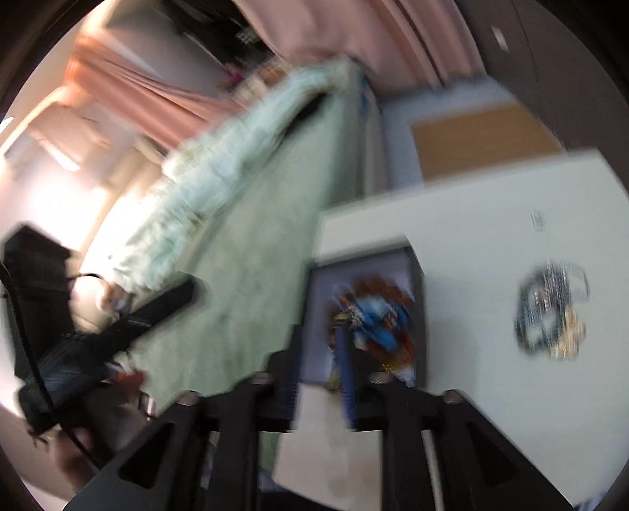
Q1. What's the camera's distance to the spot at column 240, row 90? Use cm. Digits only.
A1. 139.2

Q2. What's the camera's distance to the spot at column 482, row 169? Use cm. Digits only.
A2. 70.1

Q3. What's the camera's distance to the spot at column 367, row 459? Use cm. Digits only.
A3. 16.0

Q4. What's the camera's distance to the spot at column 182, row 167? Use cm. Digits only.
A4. 119.5

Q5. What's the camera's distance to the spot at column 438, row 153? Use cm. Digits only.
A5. 86.8

